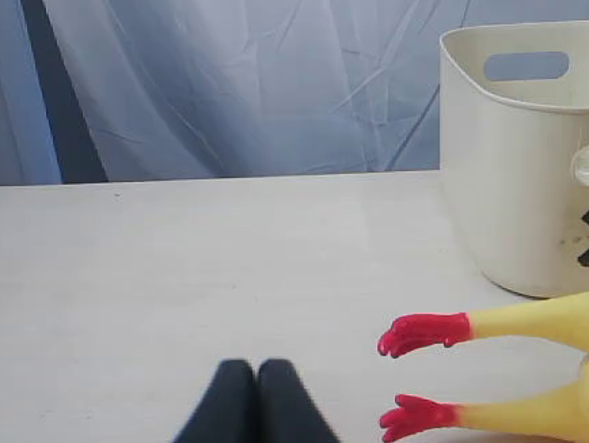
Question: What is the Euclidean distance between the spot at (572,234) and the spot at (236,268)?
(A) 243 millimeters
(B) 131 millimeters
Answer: A

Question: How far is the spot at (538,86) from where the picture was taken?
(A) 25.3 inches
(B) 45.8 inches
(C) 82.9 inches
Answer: A

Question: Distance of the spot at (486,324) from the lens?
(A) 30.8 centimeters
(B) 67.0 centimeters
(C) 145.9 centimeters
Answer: A

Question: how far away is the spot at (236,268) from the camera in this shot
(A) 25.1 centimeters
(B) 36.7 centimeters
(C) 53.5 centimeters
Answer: C

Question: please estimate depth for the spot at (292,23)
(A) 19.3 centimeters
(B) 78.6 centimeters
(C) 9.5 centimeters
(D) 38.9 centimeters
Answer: B

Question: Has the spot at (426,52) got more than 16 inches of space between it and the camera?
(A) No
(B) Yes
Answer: B

